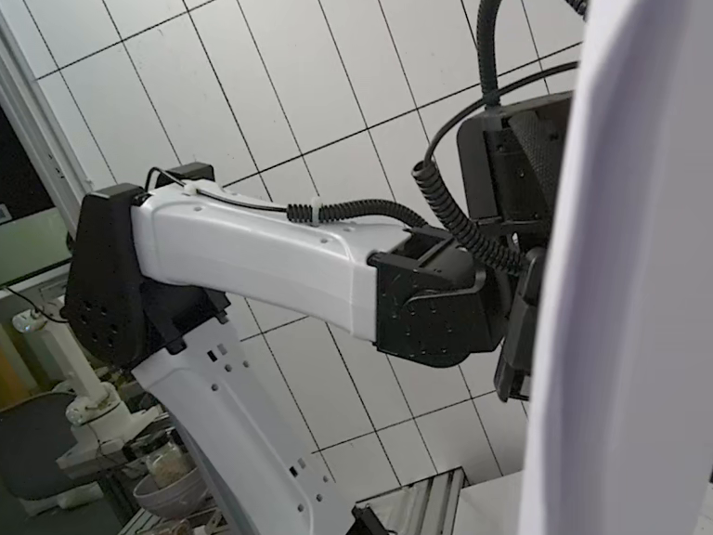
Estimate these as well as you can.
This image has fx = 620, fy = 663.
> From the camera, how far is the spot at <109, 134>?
80.8 centimeters
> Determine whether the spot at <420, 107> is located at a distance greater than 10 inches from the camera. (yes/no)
yes
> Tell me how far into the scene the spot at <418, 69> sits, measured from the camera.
70.3 centimeters
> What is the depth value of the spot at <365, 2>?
70.2 centimeters
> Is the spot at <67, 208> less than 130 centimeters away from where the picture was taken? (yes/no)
yes
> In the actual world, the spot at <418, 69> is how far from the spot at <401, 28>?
4.2 centimeters
